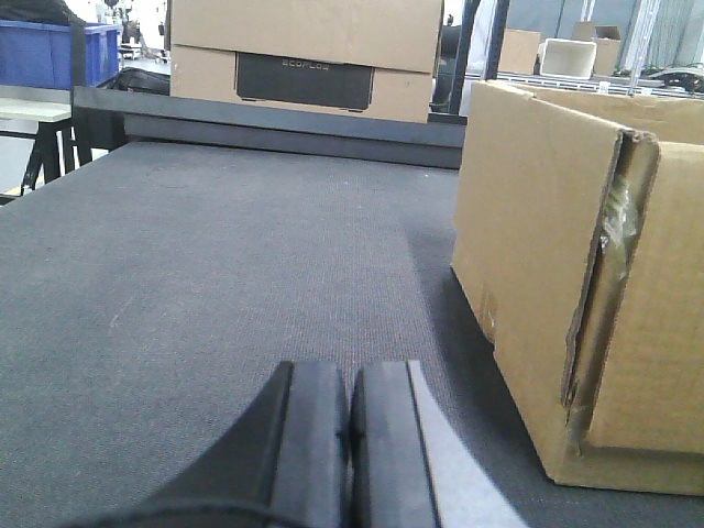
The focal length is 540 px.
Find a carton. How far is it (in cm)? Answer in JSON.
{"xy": [578, 259], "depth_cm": 26.2}
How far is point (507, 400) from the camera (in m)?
0.356
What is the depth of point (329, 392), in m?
0.089
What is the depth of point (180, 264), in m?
0.503
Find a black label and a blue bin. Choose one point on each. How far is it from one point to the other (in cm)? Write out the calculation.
Black label: pixel (267, 77), depth: about 92.8 cm
Blue bin: pixel (35, 50), depth: about 130.6 cm
Offset in the image plane: about 62.9 cm
Depth offset = 130.6 - 92.8 = 37.8 cm
Total distance = sqrt(offset in the image plane^2 + depth offset^2) = sqrt(62.9^2 + 37.8^2) = 73.4 cm
